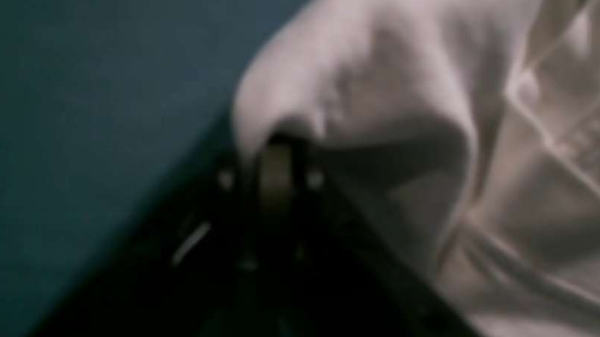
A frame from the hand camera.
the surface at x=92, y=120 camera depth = 13.4 cm
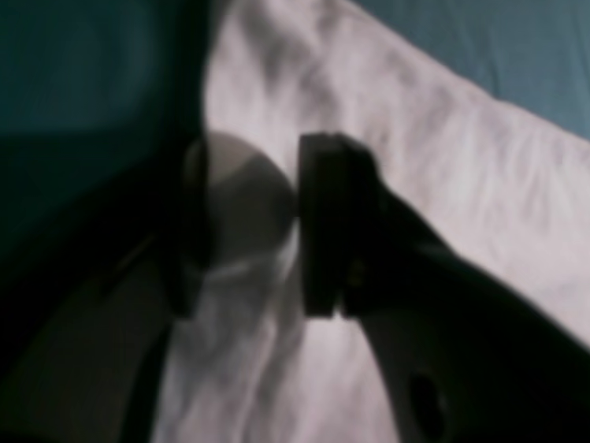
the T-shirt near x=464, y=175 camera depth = 20.6 cm
